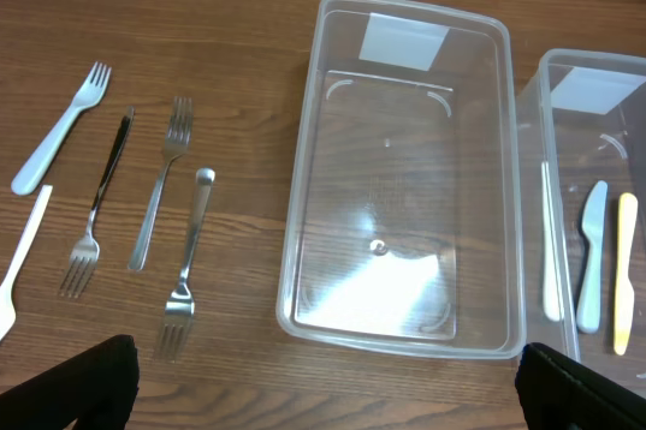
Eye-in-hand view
For the white fork at (89, 95) versus the container at (402, 278), the item nearer the tool tip is the container.
For the metal utensil handle at (203, 179) versus the light blue knife at (588, 306), the item nearer the tool tip is the metal utensil handle.
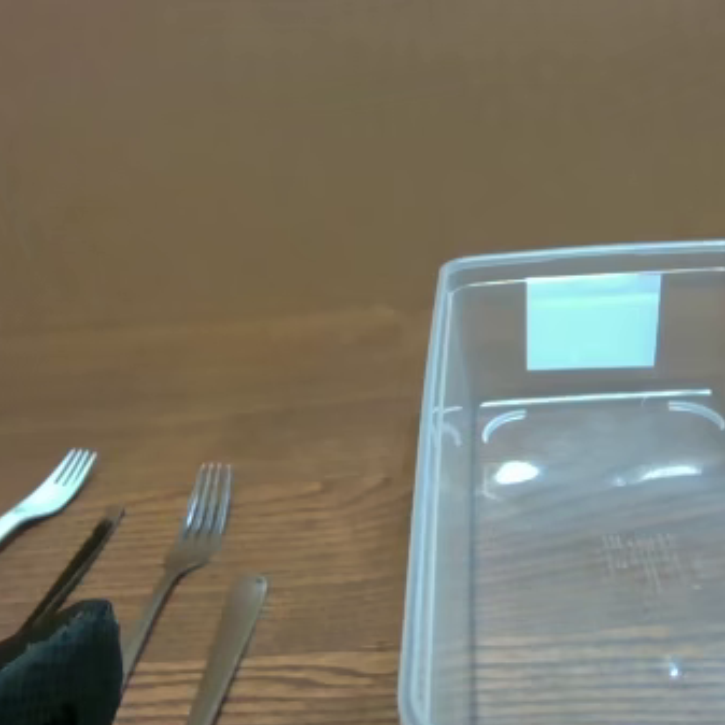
For the container at (700, 482) versus the metal utensil handle at (250, 588), the item nearer the tool tip is the metal utensil handle.
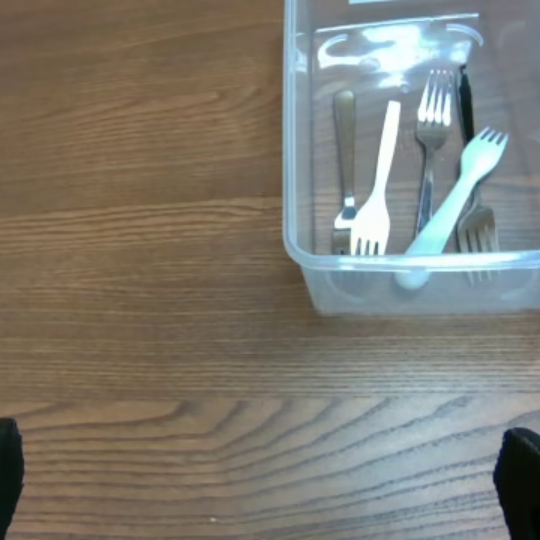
For the white fork at (372, 222) versus the white plastic utensil at (482, 152), the item nearer the tool tip is the white fork.
